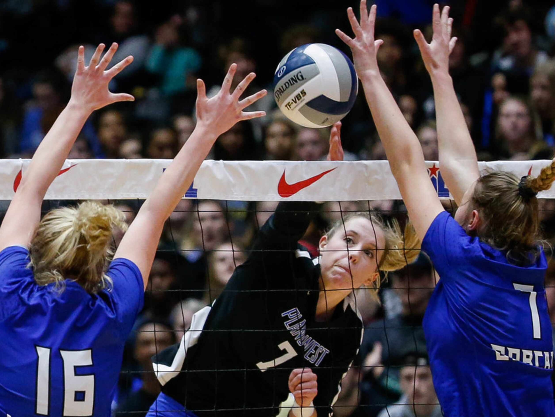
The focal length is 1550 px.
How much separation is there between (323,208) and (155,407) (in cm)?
299

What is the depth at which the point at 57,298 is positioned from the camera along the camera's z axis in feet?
15.4

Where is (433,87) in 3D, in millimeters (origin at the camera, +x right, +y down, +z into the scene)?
(661, -510, 6542)

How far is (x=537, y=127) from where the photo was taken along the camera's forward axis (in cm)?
1492

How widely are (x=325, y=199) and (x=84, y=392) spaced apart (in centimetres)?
314

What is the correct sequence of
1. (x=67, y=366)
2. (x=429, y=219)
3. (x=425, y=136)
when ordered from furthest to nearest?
(x=425, y=136) → (x=429, y=219) → (x=67, y=366)

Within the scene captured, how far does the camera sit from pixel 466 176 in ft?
21.1

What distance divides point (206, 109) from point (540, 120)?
955cm

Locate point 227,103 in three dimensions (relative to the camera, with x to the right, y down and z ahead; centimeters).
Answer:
(-19, -40, 595)

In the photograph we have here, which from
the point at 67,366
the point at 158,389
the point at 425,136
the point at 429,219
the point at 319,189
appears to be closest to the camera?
the point at 67,366

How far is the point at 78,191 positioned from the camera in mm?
7629

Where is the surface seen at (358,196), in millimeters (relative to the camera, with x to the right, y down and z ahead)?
(404, -58, 7681)

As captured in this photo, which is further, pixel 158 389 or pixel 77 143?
pixel 77 143

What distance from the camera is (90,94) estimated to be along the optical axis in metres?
5.86

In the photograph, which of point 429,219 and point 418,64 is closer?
point 429,219

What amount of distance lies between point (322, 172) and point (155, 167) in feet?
2.71

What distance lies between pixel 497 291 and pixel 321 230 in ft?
19.0

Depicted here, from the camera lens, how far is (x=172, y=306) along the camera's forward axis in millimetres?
12653

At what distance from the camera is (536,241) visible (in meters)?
5.60

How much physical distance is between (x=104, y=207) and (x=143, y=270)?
429 millimetres

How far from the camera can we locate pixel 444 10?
702 cm

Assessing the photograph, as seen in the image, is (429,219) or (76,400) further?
(429,219)

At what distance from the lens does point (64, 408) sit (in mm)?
4677
